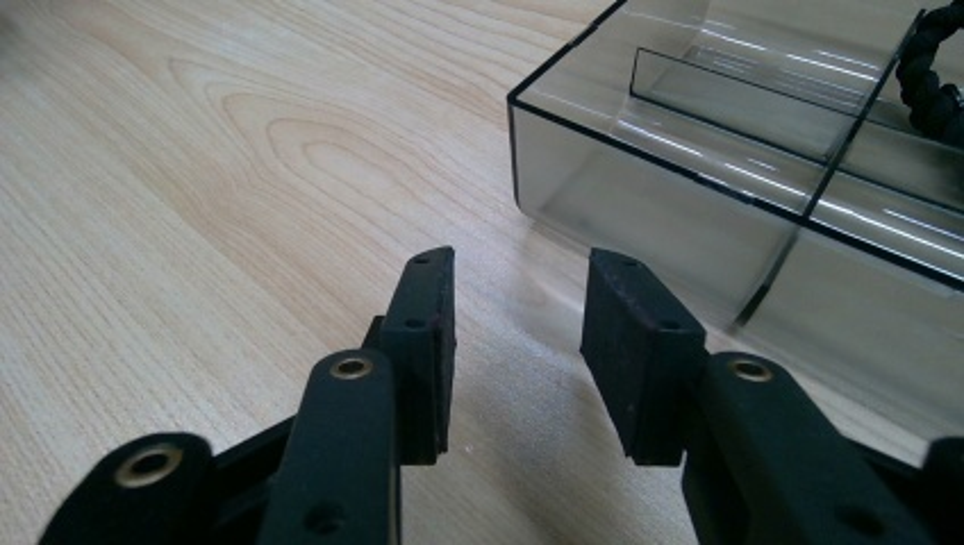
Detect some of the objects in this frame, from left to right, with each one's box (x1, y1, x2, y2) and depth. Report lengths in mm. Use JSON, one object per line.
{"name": "clear plastic organizer box", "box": [509, 0, 964, 445], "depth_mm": 149}
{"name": "black braided cord", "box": [896, 0, 964, 148], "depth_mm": 135}

